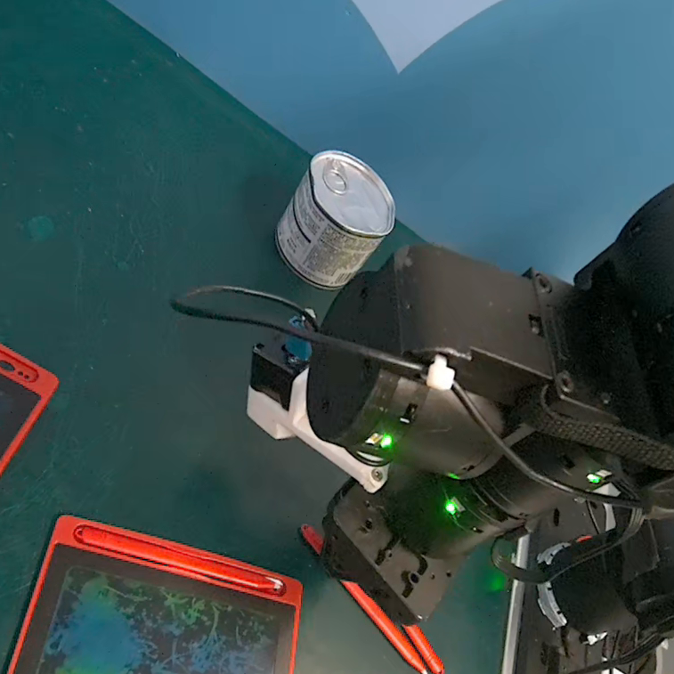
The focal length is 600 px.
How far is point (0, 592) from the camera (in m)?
0.286
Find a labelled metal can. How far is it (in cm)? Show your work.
Location: (338, 219)
Edges: (306, 281), (366, 166)
Apparent span = √((366 - 306)² + (281 - 166)²) = 130 px
Actual span ≈ 9.3 cm
Distance = focal length · actual span / apparent span = 600 · 9.3 / 130 = 42.9 cm
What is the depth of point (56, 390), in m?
0.337
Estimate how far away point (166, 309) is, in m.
0.393
